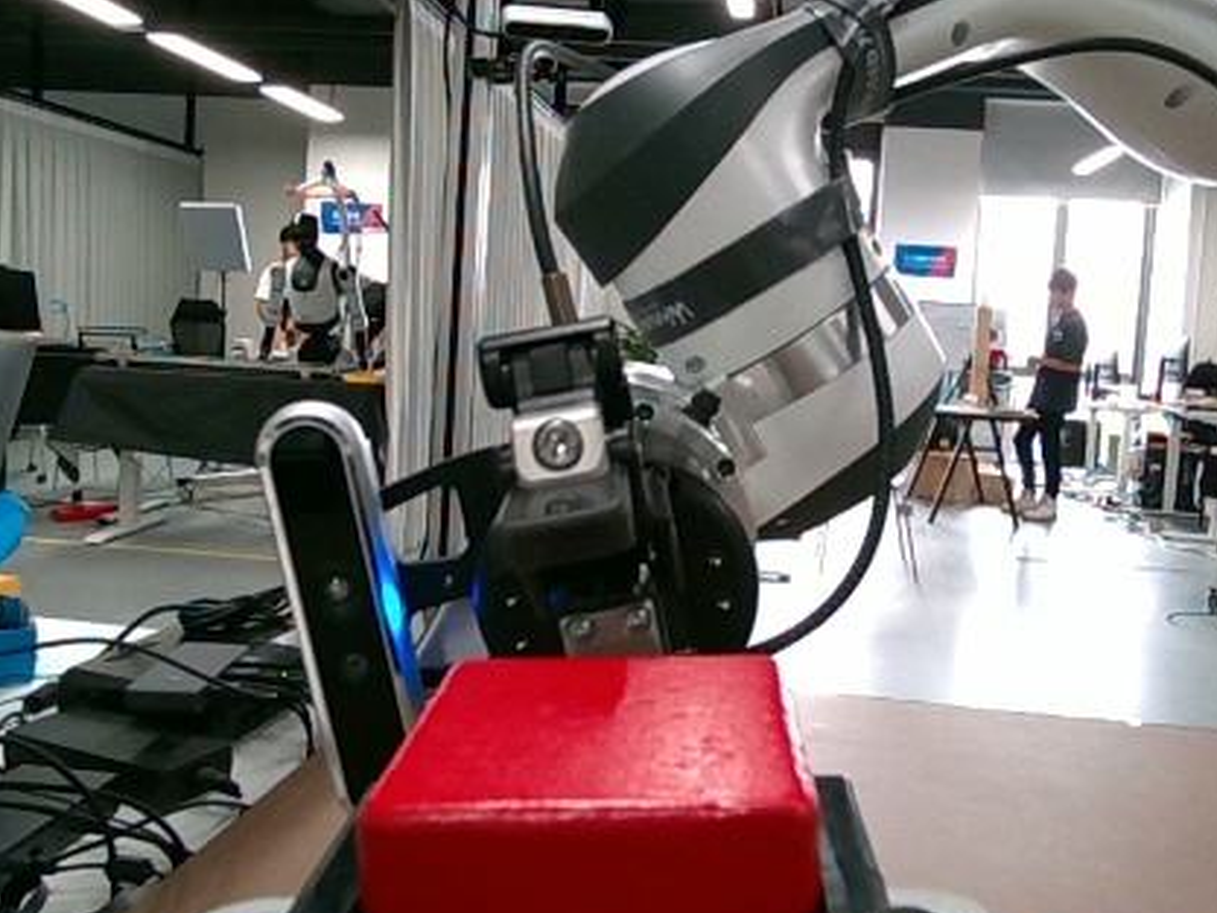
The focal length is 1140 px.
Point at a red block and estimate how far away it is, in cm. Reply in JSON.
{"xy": [593, 885], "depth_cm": 12.0}
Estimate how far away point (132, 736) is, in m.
1.006
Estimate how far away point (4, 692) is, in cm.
117.2
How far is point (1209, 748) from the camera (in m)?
1.238
